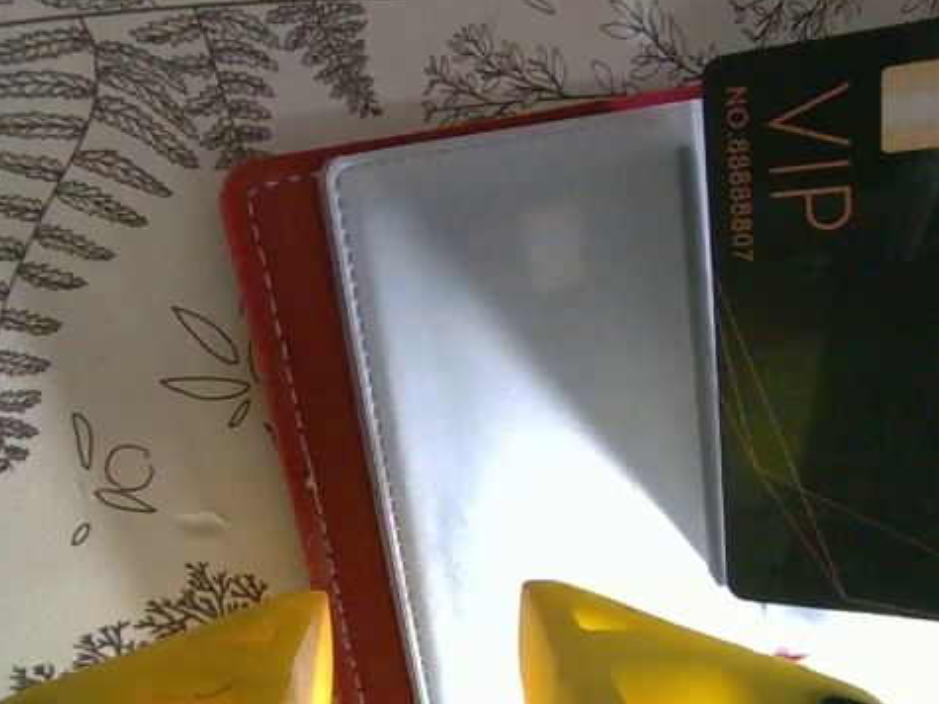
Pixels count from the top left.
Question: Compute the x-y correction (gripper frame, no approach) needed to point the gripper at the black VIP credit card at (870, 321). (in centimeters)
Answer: Move 5.8 cm to the right and 3.1 cm up.

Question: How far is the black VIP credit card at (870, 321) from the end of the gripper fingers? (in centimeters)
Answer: Around 6.9 cm, I'd say.

